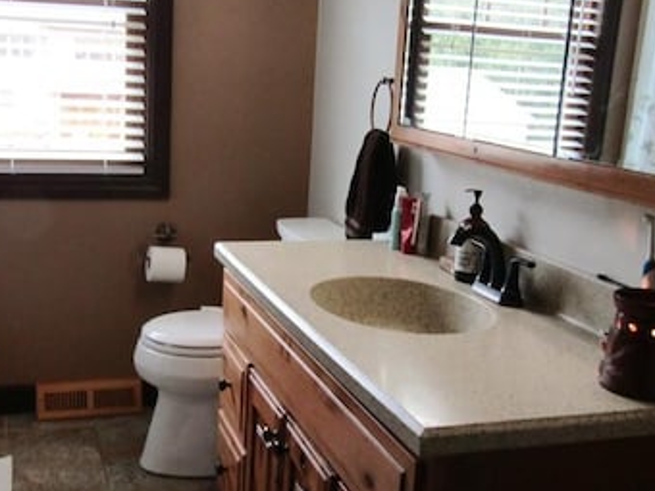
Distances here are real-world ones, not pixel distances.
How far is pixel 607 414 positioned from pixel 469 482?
0.24 meters

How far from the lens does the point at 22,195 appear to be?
9.72 ft

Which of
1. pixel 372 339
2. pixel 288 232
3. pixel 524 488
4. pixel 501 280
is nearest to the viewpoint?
pixel 524 488

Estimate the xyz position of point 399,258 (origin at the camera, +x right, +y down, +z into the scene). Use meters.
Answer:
(0.19, 0.04, 2.23)

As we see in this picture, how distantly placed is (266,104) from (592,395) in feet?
6.96

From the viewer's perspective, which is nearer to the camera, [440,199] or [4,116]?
[440,199]

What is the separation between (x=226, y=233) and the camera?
10.7ft

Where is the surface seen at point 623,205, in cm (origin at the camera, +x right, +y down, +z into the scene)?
(56, -8, 159)

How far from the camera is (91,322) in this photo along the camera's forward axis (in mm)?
3156

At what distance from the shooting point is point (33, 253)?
303 centimetres

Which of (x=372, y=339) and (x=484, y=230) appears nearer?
(x=372, y=339)

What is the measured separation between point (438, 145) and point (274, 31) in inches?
50.7

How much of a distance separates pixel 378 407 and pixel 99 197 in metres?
2.03

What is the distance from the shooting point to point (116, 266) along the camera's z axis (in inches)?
124

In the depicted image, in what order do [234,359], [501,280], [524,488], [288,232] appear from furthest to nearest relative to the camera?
[288,232], [234,359], [501,280], [524,488]

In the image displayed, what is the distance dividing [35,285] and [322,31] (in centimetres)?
144

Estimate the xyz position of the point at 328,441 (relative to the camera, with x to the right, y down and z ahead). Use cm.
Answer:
(0, 37, 155)

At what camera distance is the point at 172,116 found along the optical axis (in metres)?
3.10

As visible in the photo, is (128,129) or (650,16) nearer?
(650,16)

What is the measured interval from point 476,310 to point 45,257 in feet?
6.02

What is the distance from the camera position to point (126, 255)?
3.15 meters

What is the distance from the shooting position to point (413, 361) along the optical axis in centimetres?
144

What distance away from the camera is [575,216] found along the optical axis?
5.69 ft
